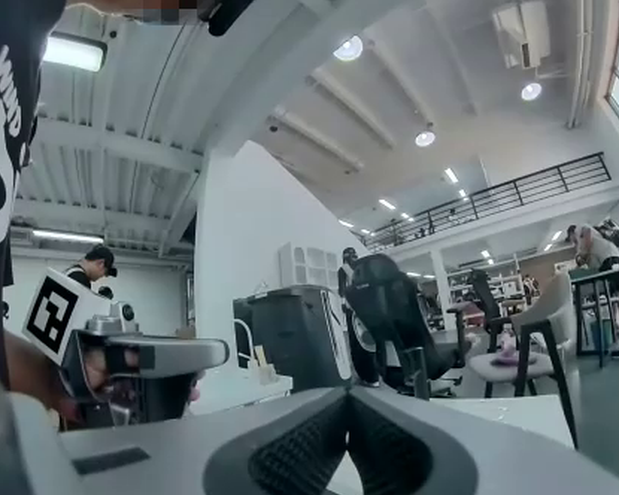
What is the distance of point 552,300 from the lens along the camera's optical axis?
2.025 ft

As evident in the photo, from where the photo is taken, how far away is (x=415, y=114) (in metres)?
5.057

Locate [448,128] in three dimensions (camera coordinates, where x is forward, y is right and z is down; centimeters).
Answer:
(516.8, 361.3, -340.1)

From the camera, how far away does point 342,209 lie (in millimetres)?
7553

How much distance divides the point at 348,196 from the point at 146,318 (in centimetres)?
634.0

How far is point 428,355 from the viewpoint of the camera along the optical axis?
0.962m

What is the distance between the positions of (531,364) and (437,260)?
5.462m

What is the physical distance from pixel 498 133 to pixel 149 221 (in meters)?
7.789

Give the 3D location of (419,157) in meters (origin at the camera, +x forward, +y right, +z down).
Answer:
(5.804, 3.035, -2.677)

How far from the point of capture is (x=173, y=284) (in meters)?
4.407

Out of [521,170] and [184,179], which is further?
[521,170]

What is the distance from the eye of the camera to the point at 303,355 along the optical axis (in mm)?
1437

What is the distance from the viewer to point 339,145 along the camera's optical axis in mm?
6301

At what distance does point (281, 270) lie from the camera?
3.177m

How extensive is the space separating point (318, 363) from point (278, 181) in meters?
2.979

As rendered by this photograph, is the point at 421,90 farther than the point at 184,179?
Yes

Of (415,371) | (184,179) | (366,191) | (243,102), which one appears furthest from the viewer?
(366,191)

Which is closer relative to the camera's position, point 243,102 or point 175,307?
point 243,102

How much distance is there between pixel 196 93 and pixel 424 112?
539.1cm

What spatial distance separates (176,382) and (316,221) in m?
3.896

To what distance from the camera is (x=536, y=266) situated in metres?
4.351

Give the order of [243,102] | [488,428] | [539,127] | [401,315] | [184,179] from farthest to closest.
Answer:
[539,127]
[184,179]
[243,102]
[401,315]
[488,428]

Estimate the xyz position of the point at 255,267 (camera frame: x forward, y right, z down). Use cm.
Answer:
(290.0, -69.0, 24.9)
